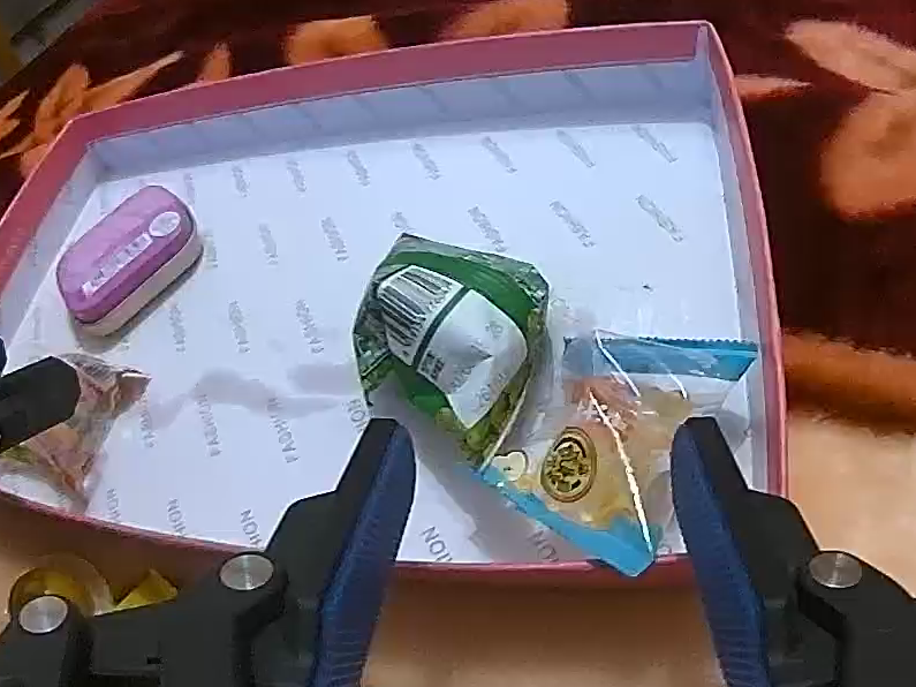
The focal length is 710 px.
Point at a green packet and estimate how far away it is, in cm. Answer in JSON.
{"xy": [452, 324], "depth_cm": 15.7}
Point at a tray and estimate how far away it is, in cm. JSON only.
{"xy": [592, 158], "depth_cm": 23.4}
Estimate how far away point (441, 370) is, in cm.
15.6
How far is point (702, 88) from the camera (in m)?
0.237
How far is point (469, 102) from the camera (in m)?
0.252
